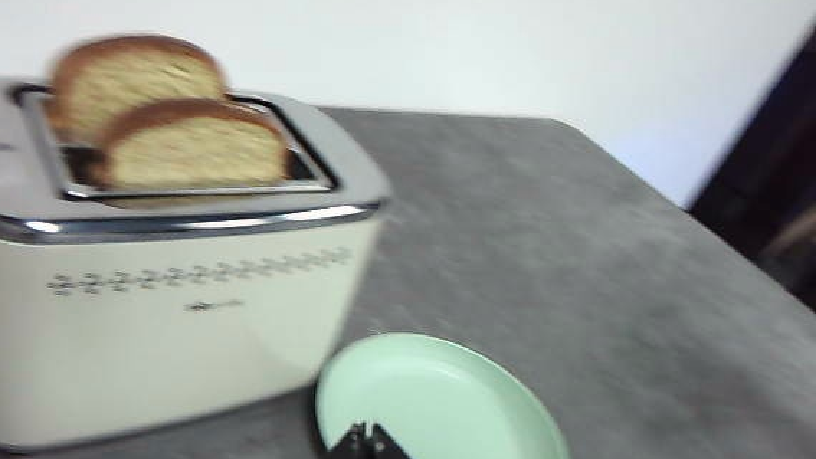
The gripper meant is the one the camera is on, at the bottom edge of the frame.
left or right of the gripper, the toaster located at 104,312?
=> left
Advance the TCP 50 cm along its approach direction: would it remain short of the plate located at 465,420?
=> No
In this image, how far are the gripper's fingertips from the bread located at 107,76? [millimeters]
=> 320
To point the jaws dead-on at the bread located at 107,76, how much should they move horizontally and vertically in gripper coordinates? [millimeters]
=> left by 145, up by 68
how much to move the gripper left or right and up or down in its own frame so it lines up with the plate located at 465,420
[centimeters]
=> right by 8.1, down by 19.5
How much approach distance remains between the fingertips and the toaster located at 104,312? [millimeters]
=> 206
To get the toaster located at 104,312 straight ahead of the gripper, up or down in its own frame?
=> down
